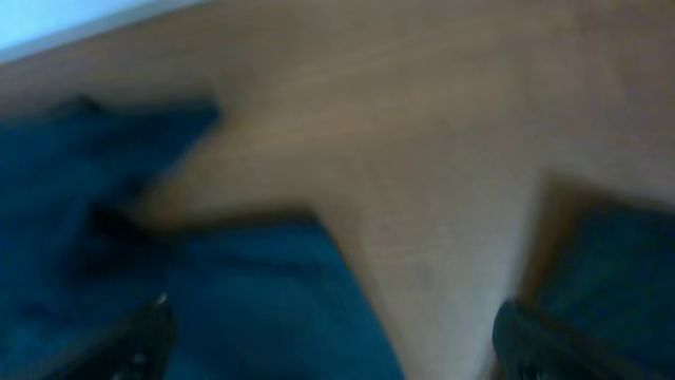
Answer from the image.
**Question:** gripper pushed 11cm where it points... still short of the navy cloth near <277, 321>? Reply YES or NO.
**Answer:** YES.

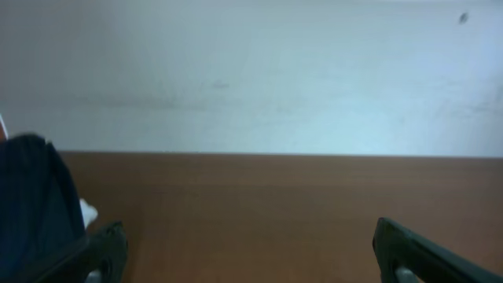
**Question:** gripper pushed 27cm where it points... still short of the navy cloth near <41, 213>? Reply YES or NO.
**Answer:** NO.

